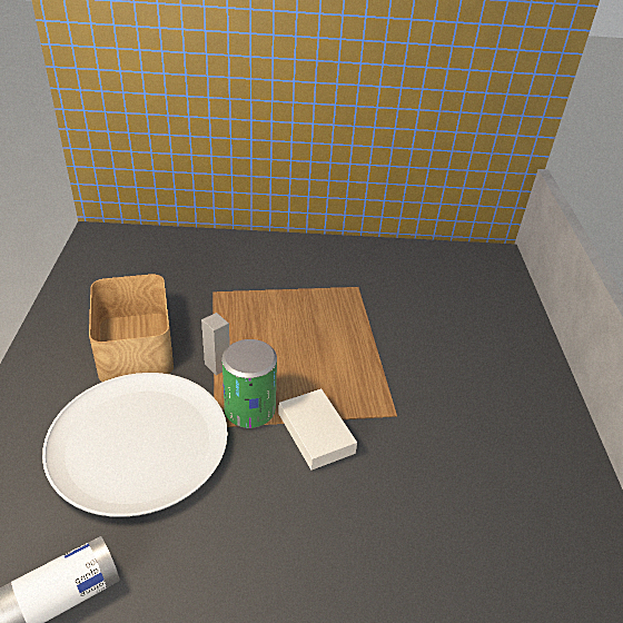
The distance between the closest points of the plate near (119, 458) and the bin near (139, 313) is 0.6 centimeters.
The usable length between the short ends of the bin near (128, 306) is 14.8 centimeters.
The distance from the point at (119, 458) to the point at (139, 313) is 30.0 centimeters.
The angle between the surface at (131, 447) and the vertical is 90 degrees.
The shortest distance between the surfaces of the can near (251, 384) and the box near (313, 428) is 0.5 centimeters.
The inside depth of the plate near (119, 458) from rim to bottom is 1.3 centimeters.
